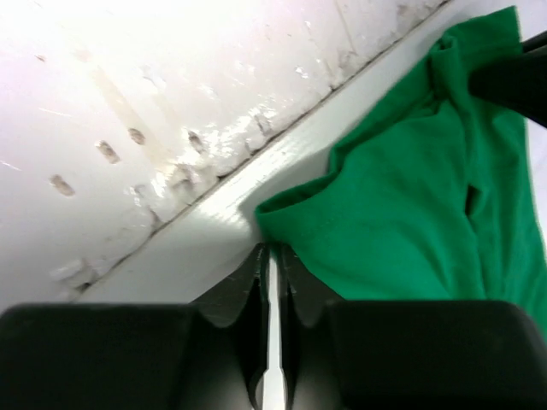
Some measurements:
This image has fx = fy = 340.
In this picture, the t-shirt at x=410, y=189 is left of the gripper or right?
Options: right | left
-> right
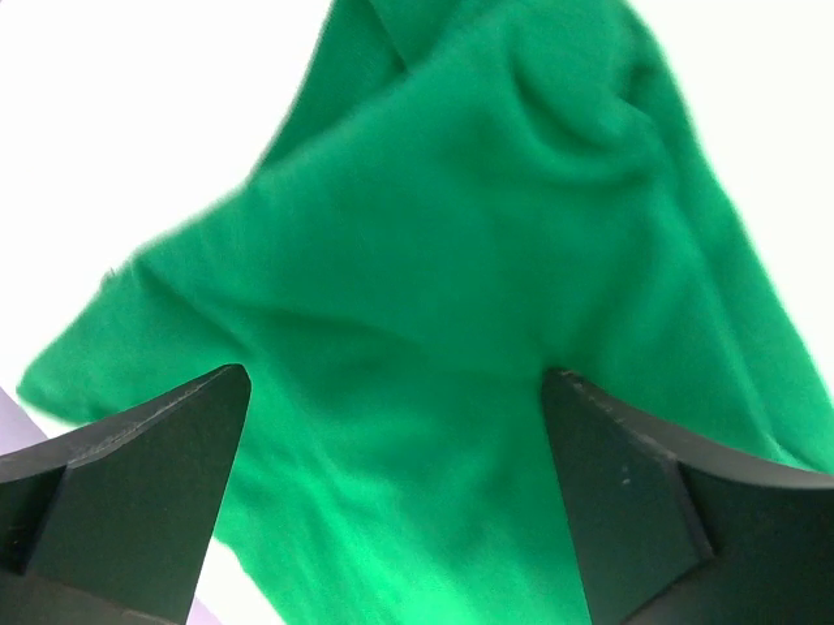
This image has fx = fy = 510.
In this picture, the t-shirt at x=443, y=261 is left of the gripper or right?
Options: right | left
-> right
